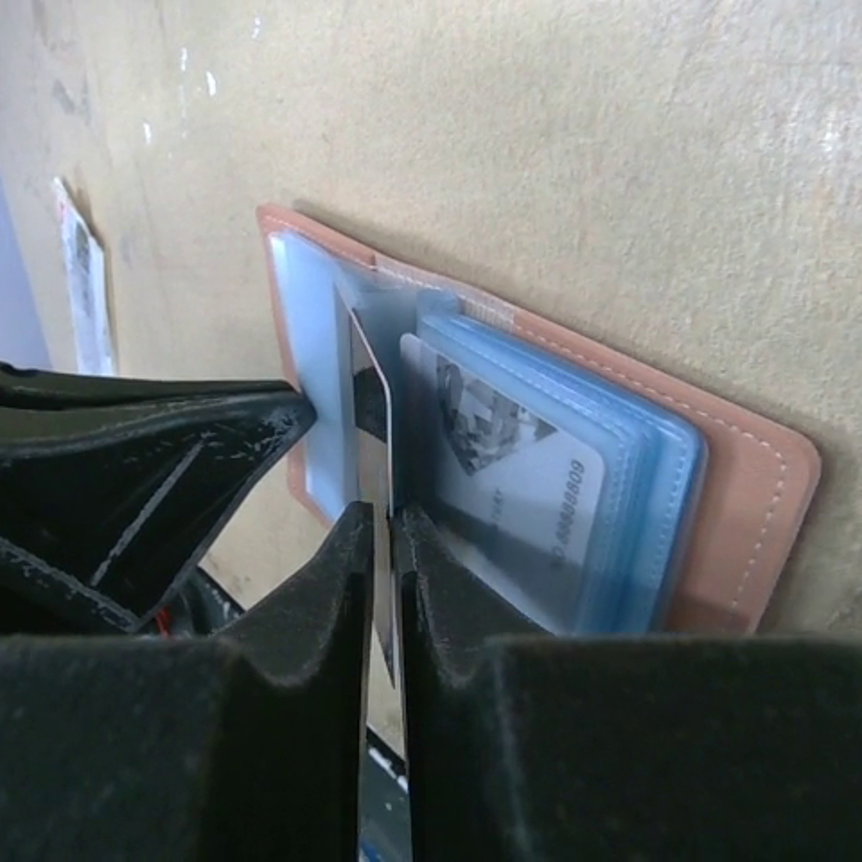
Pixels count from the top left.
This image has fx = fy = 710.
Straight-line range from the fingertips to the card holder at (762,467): 0.073 meters.
